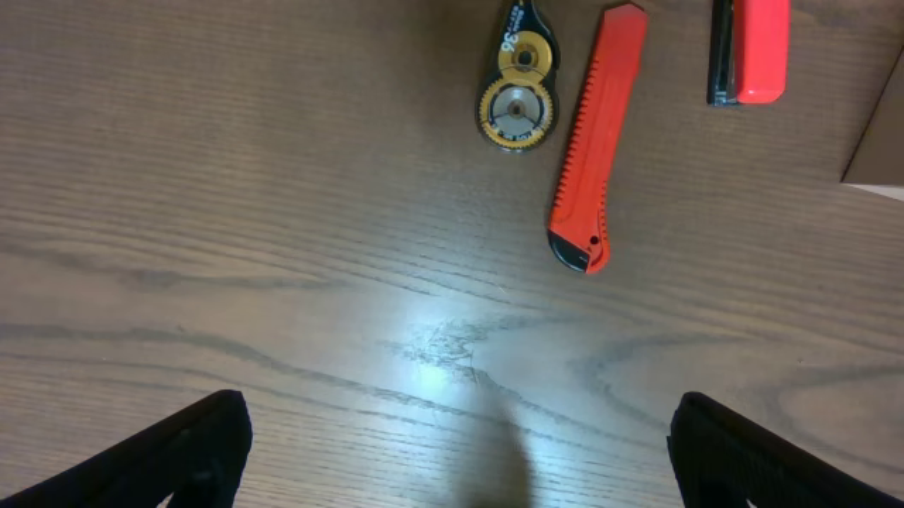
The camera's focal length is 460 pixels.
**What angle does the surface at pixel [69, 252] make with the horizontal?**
around 0°

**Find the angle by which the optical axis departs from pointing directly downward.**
around 11°

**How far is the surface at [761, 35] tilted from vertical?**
around 84°

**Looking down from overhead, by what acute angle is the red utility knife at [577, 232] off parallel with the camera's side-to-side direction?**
around 83°

